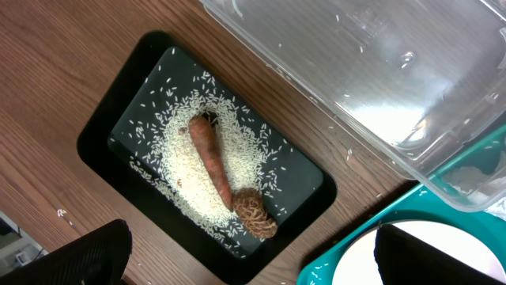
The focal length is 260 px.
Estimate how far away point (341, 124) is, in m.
0.29
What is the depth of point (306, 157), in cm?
30.8
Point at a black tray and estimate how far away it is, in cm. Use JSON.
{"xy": [236, 256], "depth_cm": 34.7}
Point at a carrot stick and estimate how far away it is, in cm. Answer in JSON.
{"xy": [199, 126], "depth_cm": 29.6}
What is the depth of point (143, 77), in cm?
31.5
